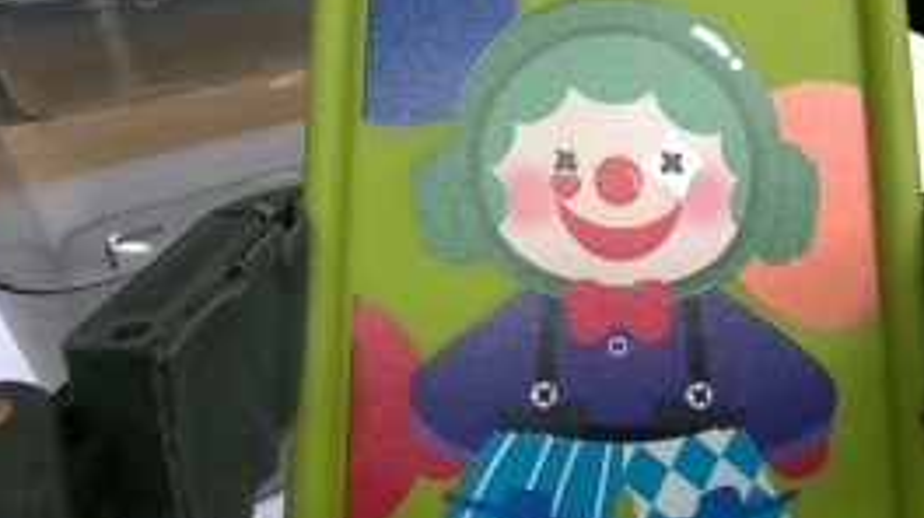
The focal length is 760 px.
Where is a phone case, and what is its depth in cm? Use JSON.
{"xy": [610, 446], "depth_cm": 8.0}
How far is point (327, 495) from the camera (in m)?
0.078
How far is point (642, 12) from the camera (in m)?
0.089
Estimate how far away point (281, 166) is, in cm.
36.1
